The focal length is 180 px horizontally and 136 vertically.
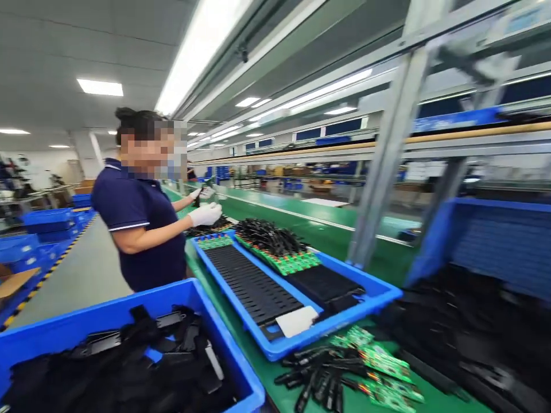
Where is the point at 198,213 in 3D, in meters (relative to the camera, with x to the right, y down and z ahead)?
(-0.239, 0.028, 0.532)

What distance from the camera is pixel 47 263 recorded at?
4.141ft

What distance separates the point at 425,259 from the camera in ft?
1.90

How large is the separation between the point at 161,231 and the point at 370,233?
22.39 inches

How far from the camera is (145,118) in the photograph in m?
0.47

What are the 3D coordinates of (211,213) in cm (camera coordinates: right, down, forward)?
(-20.3, 2.9, 55.6)

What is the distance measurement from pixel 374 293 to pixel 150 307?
0.60 metres

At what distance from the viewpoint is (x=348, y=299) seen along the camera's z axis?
0.52 metres

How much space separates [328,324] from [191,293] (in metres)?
0.37

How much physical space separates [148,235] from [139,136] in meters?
0.40

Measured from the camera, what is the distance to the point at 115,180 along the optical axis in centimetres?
40.2

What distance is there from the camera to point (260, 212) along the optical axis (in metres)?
1.51

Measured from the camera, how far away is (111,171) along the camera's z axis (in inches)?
15.88

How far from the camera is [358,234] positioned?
0.59 m

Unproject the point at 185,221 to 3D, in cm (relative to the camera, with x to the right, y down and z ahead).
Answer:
(-27.0, 6.1, 50.8)

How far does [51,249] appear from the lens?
4.689ft
